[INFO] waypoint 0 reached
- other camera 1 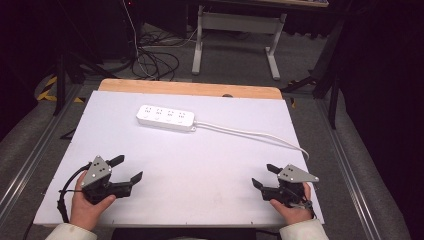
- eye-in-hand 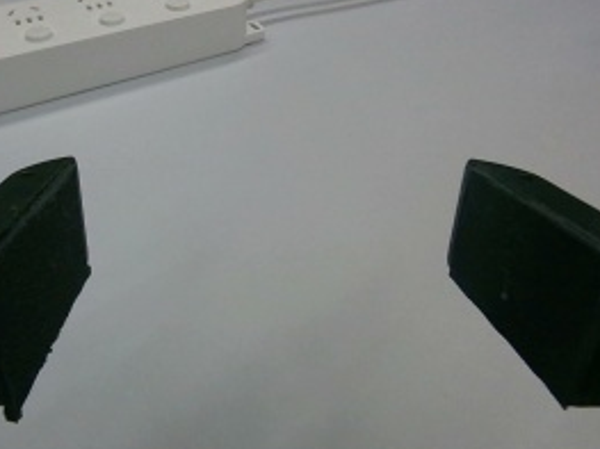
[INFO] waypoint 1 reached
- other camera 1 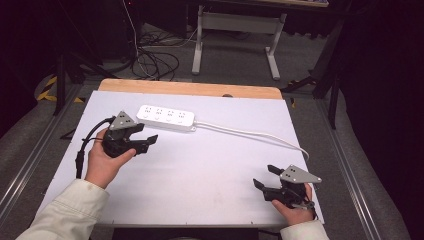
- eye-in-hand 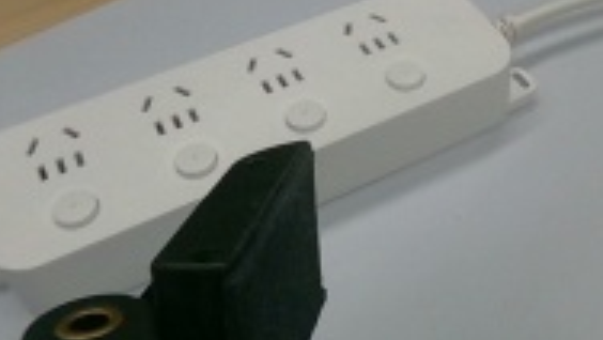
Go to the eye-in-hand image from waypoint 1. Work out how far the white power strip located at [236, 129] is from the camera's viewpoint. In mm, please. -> 265
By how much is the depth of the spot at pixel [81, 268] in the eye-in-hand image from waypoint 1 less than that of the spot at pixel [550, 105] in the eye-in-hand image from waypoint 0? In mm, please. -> 65
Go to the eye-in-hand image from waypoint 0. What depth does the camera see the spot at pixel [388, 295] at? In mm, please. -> 198
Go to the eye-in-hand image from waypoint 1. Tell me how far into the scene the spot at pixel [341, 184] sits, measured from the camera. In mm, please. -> 272
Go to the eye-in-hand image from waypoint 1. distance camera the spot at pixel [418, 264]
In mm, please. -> 256
